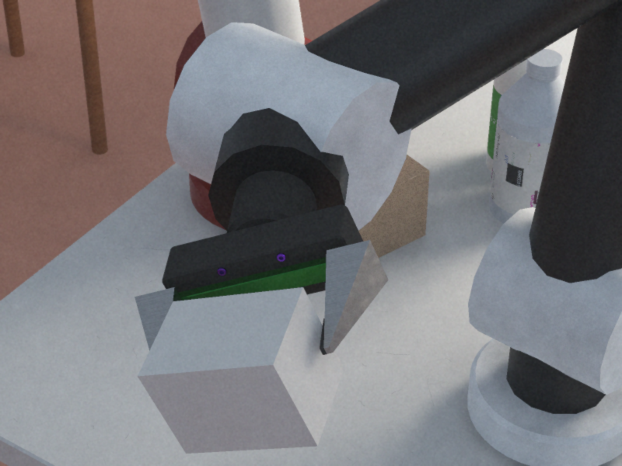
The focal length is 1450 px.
Q: Measure how far the bottle at pixel (525, 135) and the block at pixel (242, 372) are from each other.
A: 0.63 m
B: 1.11 m
C: 0.36 m
D: 0.20 m
A: A: 0.63 m
Q: Say the depth of the block at pixel (242, 372).
A: 1.43 m
B: 0.67 m
A: B: 0.67 m
Q: The bottle at pixel (525, 135) is how far from the camera?
A: 2.46 m
B: 1.75 m
C: 1.25 m
A: C: 1.25 m
